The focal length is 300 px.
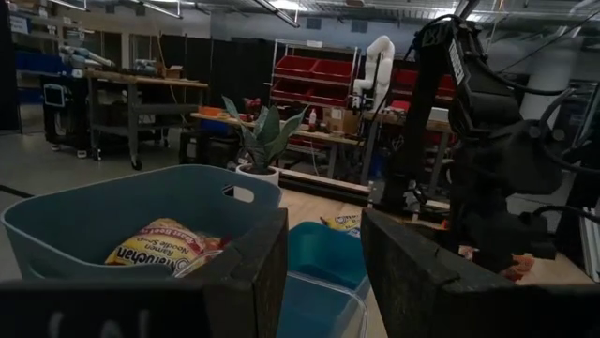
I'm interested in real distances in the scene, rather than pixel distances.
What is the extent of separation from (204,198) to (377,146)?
226.3 cm

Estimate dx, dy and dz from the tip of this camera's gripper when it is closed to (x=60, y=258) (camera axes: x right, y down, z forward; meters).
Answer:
(-0.199, 0.049, 0.125)

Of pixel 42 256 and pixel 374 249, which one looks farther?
pixel 42 256

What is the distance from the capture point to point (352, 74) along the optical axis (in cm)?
314.2

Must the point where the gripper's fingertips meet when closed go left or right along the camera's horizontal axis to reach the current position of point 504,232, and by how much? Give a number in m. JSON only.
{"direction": "right", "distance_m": 0.220}

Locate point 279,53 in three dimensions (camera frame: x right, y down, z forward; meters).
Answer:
(-0.280, -1.474, 3.775)

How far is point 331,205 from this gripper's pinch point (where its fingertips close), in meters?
0.608

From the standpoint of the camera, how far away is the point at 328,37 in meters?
4.510

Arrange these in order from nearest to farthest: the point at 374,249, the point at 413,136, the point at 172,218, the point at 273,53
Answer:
the point at 374,249 → the point at 172,218 → the point at 413,136 → the point at 273,53

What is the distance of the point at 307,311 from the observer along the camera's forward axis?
0.293 m

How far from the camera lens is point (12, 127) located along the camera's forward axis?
3.428 metres

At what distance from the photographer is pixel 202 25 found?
14.870 ft

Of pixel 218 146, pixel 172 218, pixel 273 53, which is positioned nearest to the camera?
pixel 172 218

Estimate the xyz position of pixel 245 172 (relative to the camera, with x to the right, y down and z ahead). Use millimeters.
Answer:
(-121, 2, 643)

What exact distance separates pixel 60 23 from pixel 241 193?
4912 mm

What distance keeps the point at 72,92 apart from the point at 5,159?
33.83 inches

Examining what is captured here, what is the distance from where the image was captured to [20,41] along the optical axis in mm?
3631

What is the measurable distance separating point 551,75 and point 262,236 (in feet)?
17.432

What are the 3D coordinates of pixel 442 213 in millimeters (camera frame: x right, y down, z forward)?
(327, 99, 707)

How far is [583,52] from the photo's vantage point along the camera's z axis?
154.06 inches

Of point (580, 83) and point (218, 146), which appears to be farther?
point (580, 83)

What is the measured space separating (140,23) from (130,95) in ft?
6.692

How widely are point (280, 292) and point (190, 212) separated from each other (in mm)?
440

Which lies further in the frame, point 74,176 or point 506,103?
point 74,176

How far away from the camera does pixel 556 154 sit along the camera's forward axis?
0.304 metres

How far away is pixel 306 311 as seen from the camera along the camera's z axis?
29.3 cm

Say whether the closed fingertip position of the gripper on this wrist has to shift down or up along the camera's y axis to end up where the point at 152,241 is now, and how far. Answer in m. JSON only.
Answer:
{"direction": "down", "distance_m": 0.069}
